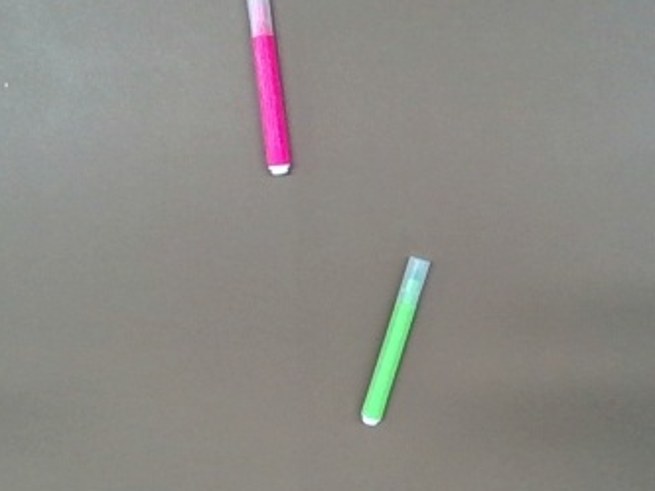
**So how far away from us is the point at (401, 357) in this picture?**
around 0.574 meters

**what is distance of the point at (198, 316) to the camera**
around 0.578 meters

**How far is the point at (397, 85) from where the picture was taken?**
around 0.550 meters

**Work out how far the point at (300, 312) is from the camera's viewpoint.**
around 0.574 meters

